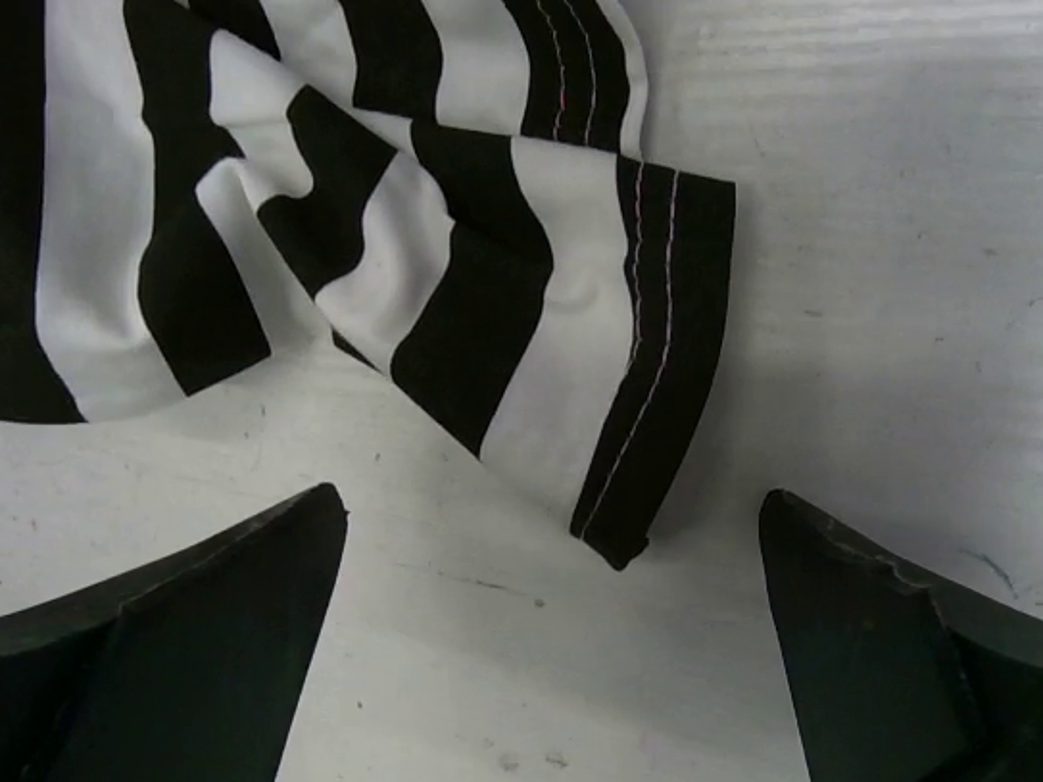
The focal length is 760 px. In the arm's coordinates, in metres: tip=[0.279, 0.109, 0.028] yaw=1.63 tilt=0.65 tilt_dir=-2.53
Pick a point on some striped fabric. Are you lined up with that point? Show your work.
Striped fabric: at (221, 141)
Where the gripper would land if lowered straight down: (581, 479)
Error right in the picture ≈ -0.066 m
Error up in the picture ≈ 0.068 m
Picture right, in the arm's axes = (cos(yaw), sin(yaw)) = (cos(1.63), sin(1.63)) = (-0.059, 0.998)
Picture up, in the arm's axes = (-sin(yaw), cos(yaw)) = (-0.998, -0.059)
Move = error right × picture right + error up × picture up = -0.066 × (-0.059, 0.998) + 0.068 × (-0.998, -0.059) = (-0.064, -0.070) m
New position = tip + move = (0.279, 0.109) + (-0.064, -0.070) = (0.215, 0.039) m
Length of the move = √((-0.064)² + (-0.070)²) = 0.095 m
Lined up (within 0.02 m)? 0.095 ≥ 0.02, so no
